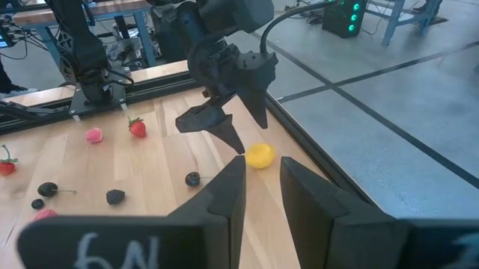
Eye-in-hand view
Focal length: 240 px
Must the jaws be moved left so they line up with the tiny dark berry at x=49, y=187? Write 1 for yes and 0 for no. 1
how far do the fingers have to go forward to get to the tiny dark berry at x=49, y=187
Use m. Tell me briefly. Estimated 0.243 metres.
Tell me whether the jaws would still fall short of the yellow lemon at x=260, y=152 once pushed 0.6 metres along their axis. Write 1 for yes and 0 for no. 0
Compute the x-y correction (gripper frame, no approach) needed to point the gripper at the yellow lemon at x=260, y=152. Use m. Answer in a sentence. Go 0.022 metres right and 0.120 metres down.
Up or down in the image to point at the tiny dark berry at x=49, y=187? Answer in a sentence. Move down in the image.
